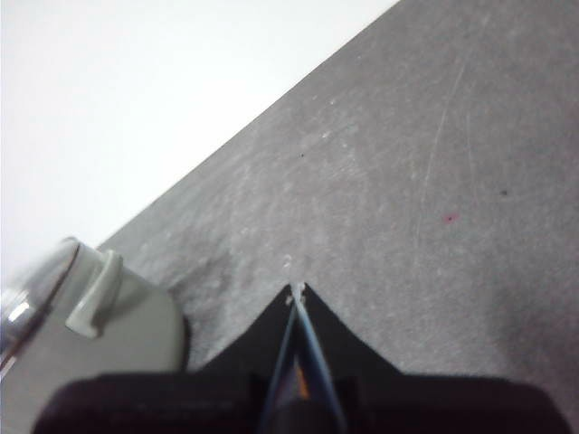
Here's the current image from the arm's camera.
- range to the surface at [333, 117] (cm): 53
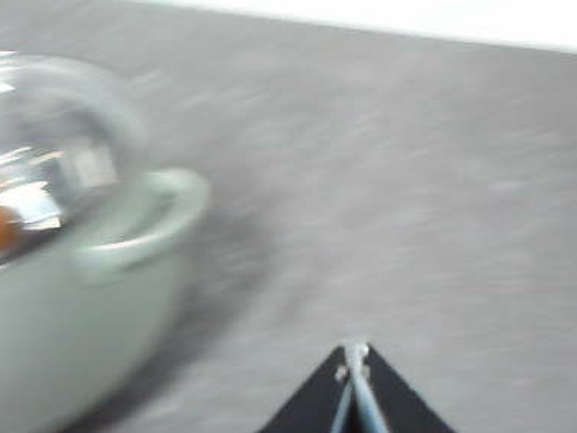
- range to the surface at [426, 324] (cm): 44
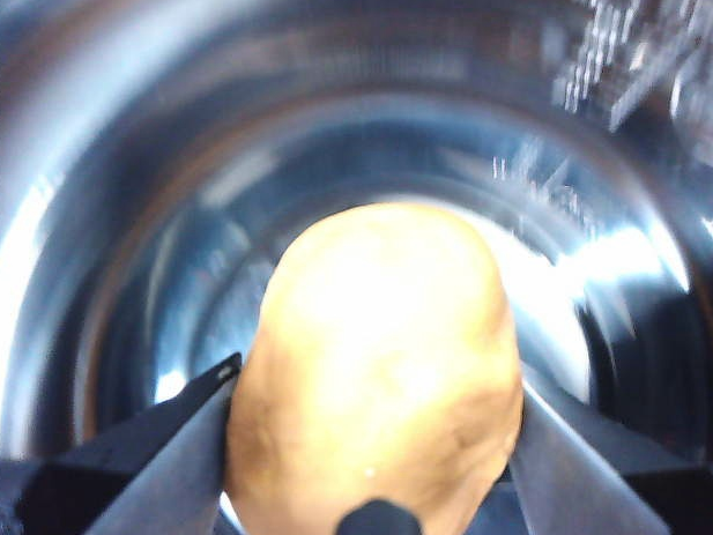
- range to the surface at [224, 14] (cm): 13
